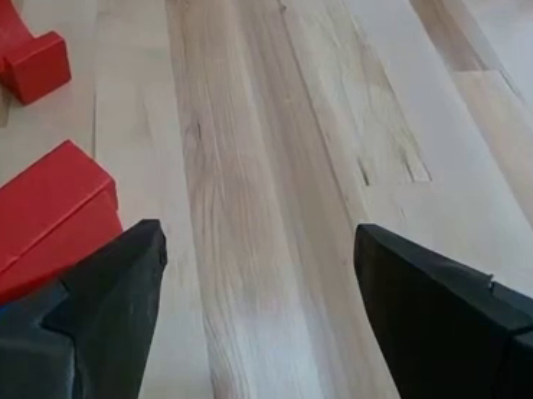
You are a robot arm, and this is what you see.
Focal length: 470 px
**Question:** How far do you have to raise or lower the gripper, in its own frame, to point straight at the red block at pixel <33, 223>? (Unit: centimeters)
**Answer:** Go 2.9 centimeters down.

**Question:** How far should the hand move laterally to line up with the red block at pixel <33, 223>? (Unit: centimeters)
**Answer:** Close to 8.2 centimeters left.

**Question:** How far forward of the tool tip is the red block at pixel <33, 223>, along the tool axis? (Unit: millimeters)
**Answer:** I'd say 63 millimeters.

